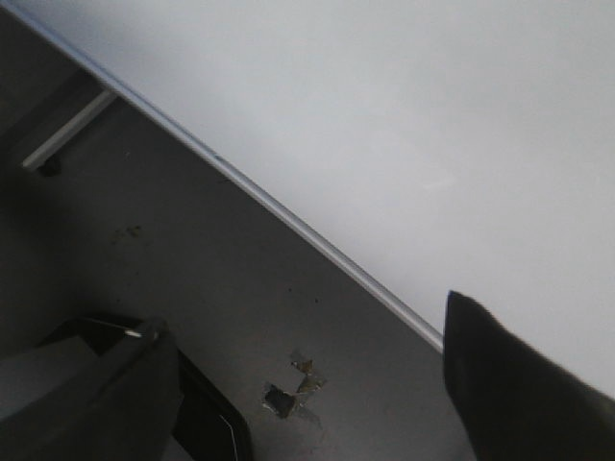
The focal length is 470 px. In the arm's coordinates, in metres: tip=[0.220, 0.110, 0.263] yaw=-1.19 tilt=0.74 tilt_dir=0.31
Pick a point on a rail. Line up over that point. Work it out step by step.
Rail: pixel (288, 216)
Spot straight below the gripper: (287, 404)
Error right in the picture ~ -0.005 m
Error up in the picture ~ 0.169 m
Picture right, in the arm's axes = (cos(yaw), sin(yaw)) = (cos(-1.19), sin(-1.19)) = (0.372, -0.928)
Picture up, in the arm's axes = (-sin(yaw), cos(yaw)) = (0.928, 0.372)
Move = error right * picture right + error up * picture up = -0.005 * (0.372, -0.928) + 0.169 * (0.928, 0.372) = (0.155, 0.068) m
New position = tip + move = (0.220, 0.110) + (0.155, 0.068) = (0.375, 0.178) m
Distance to move = sqrt(0.155**2 + 0.068**2) = 0.169 m
Already lined up (within 0.02 m)? 0.169 >= 0.02, so no
